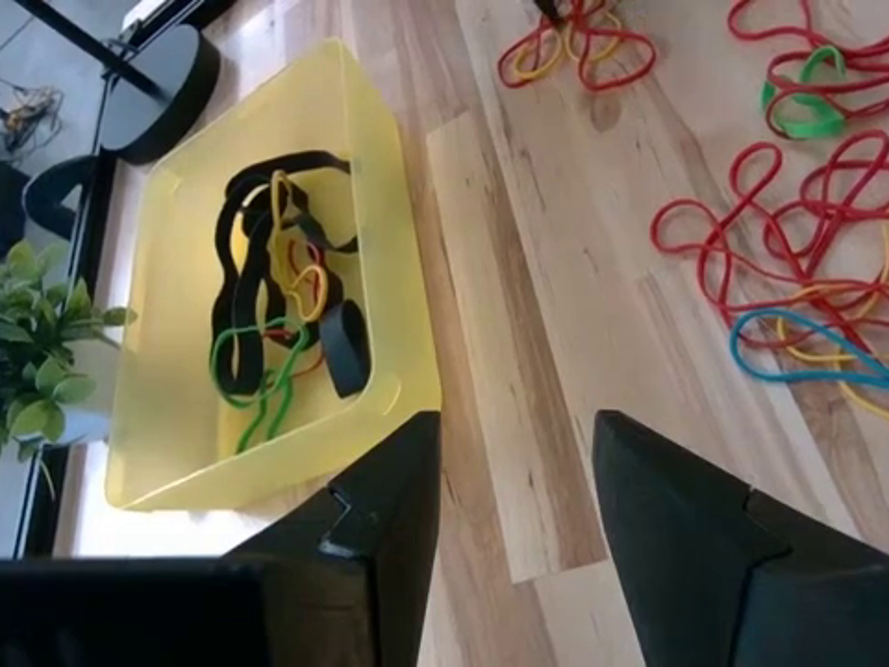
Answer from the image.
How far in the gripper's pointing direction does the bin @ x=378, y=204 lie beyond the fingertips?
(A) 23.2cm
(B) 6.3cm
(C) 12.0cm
A

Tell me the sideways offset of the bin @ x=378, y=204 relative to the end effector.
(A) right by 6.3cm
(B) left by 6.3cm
B

